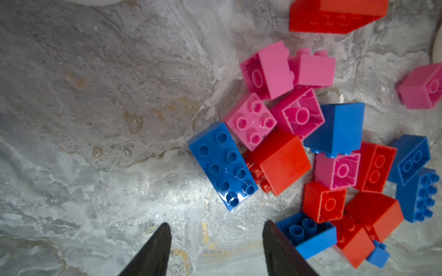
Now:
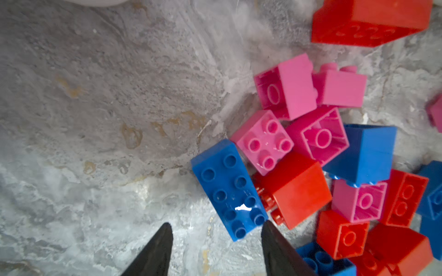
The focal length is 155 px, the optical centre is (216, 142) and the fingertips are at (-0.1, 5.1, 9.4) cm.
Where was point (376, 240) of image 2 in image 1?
[354, 205]
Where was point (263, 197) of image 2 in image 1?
[252, 170]
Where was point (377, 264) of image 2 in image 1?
[355, 226]
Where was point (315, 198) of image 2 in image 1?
[297, 167]
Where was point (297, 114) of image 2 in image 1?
[277, 94]
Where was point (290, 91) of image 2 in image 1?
[269, 74]
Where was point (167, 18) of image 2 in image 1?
[160, 14]
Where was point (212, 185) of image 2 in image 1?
[207, 160]
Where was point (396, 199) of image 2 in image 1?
[370, 168]
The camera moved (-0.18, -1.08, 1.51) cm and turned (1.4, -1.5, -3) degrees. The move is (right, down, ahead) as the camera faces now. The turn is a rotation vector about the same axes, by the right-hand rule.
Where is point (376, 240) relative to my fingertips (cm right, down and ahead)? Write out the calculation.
Same point in image 1: (354, 205)
Lens distortion: small, but non-square pixels can throw off triangulation
Depth by eye ≈ 16.2 cm
Right of the camera ≈ 16.9 cm
Down from the camera ≈ 9.6 cm
Offset = (right, down, depth) − fingertips = (16.9, 9.6, 16.2) − (-0.1, 5.1, 9.4) = (17.0, 4.5, 6.8) cm
Would the fingertips close on that exact spot? no
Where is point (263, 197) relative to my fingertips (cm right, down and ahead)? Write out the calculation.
Same point in image 1: (252, 170)
Lens distortion: small
Without the rotation = (252, 170) rotated by (-1.4, 1.5, 3) degrees = (255, 176)
Disparity in y = 176 − 197 = -21 px
Pixels from centre = 176 − 142 = 34 px
Depth = (focal length × move down − pixels from centre × move ahead) / disparity = (155 × (-1.08) − 34 × 1.51) / (-21) = (-167.4 − 51.34) / (-21) = -218.74 / (-21) = 10.4 cm
Right of the camera ≈ 3.2 cm
Down from the camera ≈ 3.5 cm
Offset = (right, down, depth) − fingertips = (3.2, 3.5, 10.4) − (-0.1, 5.1, 9.4) = (3.3, -1.6, 1.0) cm
Would the fingertips close on that exact spot? no
